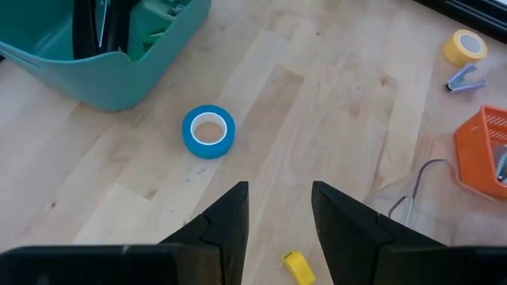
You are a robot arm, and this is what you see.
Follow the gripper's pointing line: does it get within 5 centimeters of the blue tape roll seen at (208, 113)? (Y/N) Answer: N
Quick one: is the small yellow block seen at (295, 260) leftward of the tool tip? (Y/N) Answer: N
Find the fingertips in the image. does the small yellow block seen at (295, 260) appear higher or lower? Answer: Lower
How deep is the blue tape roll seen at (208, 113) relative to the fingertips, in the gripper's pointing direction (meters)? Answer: Approx. 0.208 meters
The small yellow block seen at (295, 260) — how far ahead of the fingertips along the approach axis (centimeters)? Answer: Approx. 11.3 centimeters
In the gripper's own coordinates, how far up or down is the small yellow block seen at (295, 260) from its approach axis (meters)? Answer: Down: 0.149 meters
